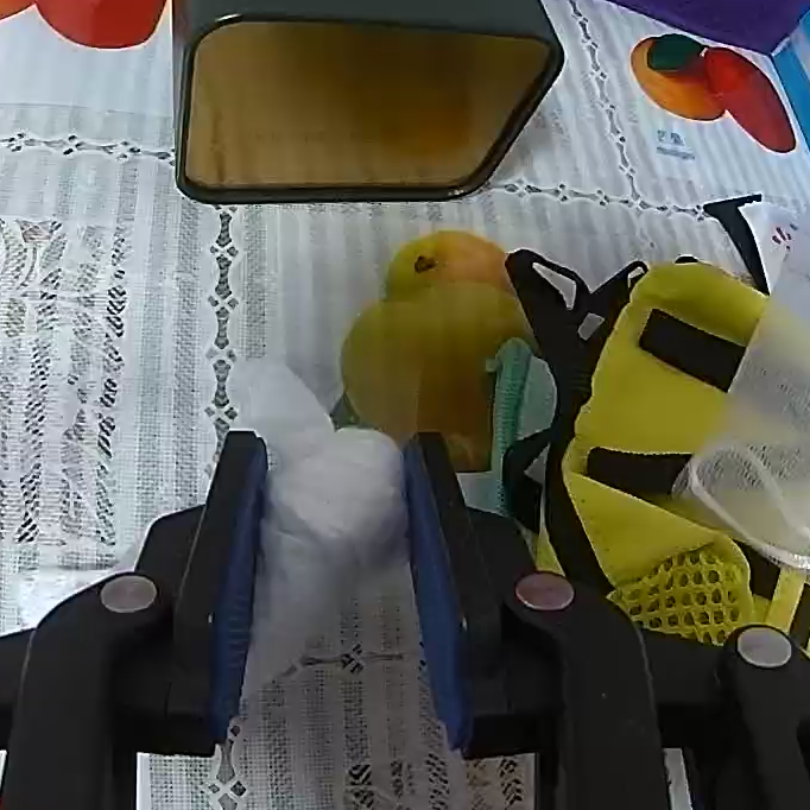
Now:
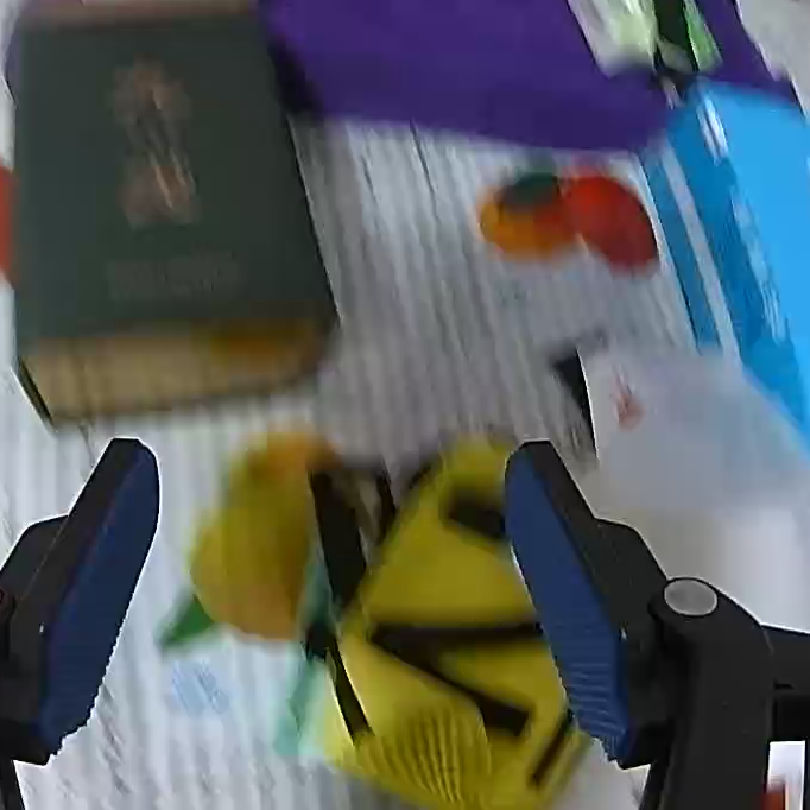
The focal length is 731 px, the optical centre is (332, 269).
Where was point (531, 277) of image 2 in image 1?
[685, 127]
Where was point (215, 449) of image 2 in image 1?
[376, 242]
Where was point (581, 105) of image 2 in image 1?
out of view
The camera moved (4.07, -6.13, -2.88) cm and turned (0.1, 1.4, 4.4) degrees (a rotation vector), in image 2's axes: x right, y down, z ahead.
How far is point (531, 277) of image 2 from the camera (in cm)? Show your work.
Match in image 1: (685, 127)
Lens distortion: too large to triangulate
Depth ≈ 26.5 cm
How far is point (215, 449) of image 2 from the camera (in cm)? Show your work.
Match in image 1: (376, 242)
Lens distortion: small
Without the rotation = (376, 242) rotated by (-0.1, -1.4, -4.4) degrees = (356, 241)
Disparity in y = 241 - 449 = -208 px
Pixels from centre = 241 - 269 = -28 px
Depth = (focal length × move down - pixels from centre × move ahead) / disparity = (731 × (-6.13) - (-28) × (-2.88)) / (-208) = (-4481.03 - 80.64) / (-208) = -4561.67 / (-208) = 21.9 cm
